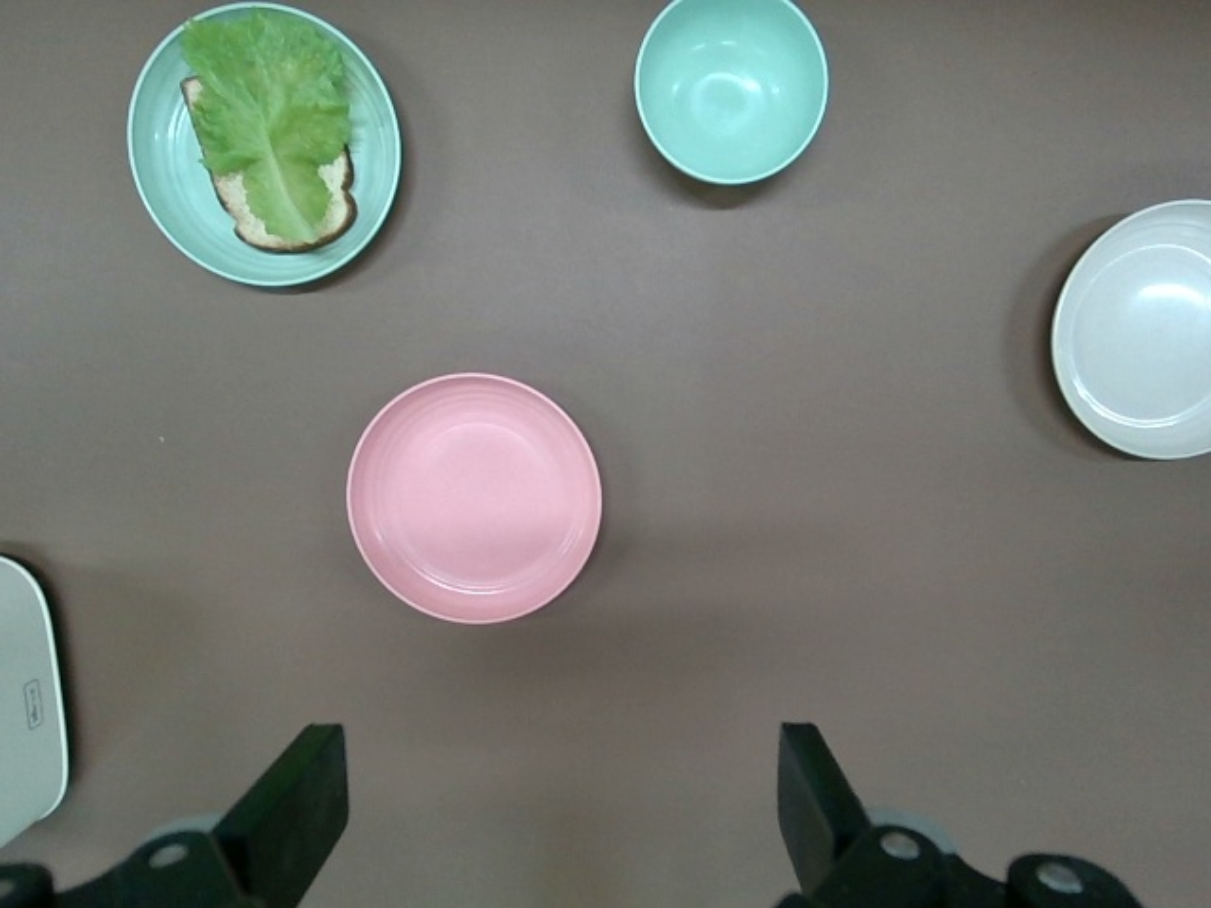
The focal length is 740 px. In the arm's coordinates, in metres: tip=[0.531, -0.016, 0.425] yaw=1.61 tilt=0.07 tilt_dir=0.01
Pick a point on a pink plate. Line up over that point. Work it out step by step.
Pink plate: at (473, 473)
Where the gripper would land: (599, 454)
Error right in the image ≈ -0.101 m
Error up in the image ≈ -0.013 m
Image right, in the arm's axes = (cos(yaw), sin(yaw)) = (cos(1.61), sin(1.61)) = (-0.039, 0.999)
Image up, in the arm's axes = (-sin(yaw), cos(yaw)) = (-0.999, -0.039)
Move = error right × image right + error up × image up = -0.101 × (-0.039, 0.999) + (-0.013) × (-0.999, -0.039) = (0.017, -0.100) m
Target = tip + move = (0.531, -0.016) + (0.017, -0.100) = (0.548, -0.116) m
Length of the move = √(0.017² + (-0.100)²) = 0.101 m
Already lined up (within 0.02 m)? 0.101 ≥ 0.02, so no
